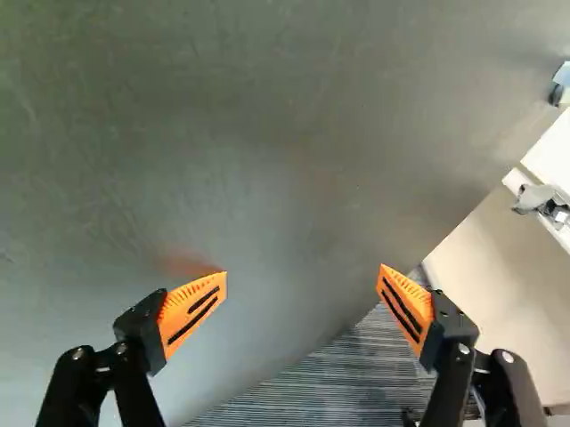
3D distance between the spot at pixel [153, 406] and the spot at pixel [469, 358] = 13.7 centimetres
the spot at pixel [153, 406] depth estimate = 7.9 centimetres
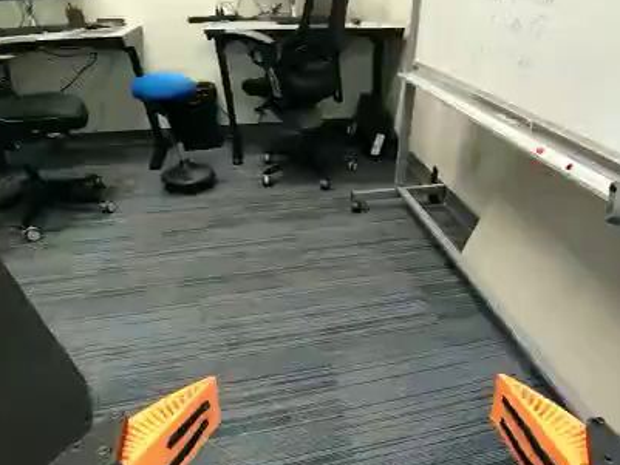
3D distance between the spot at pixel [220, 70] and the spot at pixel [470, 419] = 274.2 centimetres
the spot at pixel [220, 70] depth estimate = 288.3 centimetres
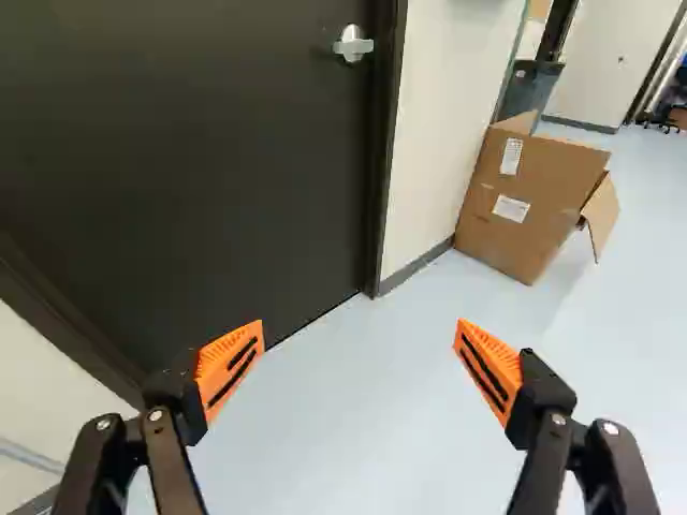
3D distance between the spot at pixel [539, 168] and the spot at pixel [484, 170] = 24.4 centimetres
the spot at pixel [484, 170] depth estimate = 130.2 centimetres
